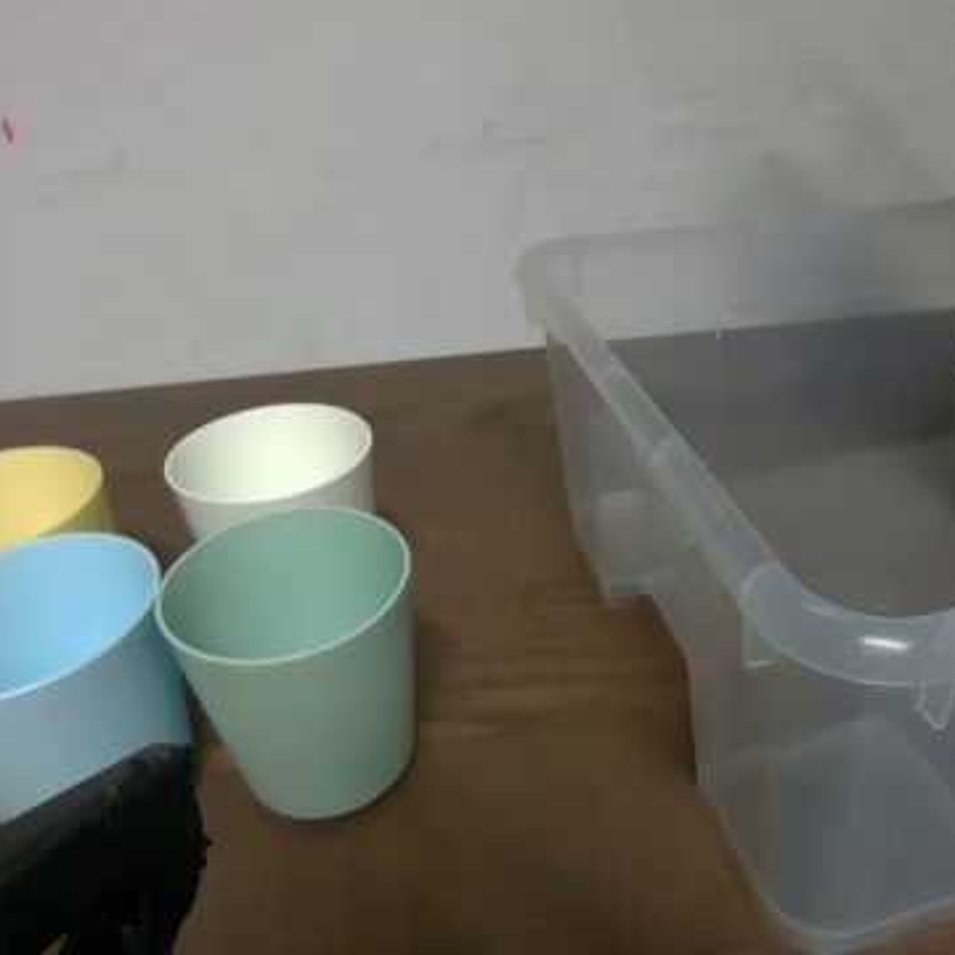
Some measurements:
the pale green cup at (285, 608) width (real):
3 inches
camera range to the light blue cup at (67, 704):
9 inches
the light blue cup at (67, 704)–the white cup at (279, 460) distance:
6 inches
